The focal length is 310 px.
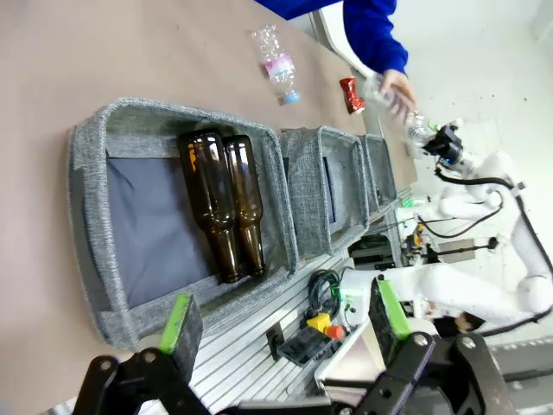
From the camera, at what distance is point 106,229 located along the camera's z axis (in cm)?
20.9

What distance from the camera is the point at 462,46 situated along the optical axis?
2.248 metres

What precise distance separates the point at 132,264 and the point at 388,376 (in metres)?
0.292

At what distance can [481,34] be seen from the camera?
2.095m

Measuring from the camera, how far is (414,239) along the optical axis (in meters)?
2.013

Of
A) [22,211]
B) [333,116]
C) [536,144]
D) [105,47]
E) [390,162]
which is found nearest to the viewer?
[22,211]

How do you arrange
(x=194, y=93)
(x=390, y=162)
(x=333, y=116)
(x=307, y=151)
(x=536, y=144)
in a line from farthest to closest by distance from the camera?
(x=536, y=144) > (x=390, y=162) > (x=333, y=116) > (x=307, y=151) > (x=194, y=93)

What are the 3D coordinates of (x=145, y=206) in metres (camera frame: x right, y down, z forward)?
(-0.144, -0.007, 0.326)

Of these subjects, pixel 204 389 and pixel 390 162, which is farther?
pixel 390 162

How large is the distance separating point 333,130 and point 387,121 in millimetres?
1546

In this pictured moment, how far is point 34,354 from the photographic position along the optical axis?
199mm

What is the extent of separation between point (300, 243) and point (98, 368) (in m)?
0.439

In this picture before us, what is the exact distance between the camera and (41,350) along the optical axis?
20.6cm

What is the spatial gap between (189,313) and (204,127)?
0.283 metres

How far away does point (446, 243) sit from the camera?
2.270m

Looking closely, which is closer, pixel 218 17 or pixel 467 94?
pixel 218 17

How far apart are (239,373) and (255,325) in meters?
0.114

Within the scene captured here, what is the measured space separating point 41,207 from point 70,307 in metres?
0.096

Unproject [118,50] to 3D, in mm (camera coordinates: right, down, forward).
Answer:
(-192, -198, 315)

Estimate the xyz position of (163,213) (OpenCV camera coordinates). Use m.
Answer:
(-0.130, 0.001, 0.347)

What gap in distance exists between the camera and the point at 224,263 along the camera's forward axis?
39.0cm

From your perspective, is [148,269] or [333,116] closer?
[148,269]

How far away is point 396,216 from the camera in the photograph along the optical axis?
190.6 cm
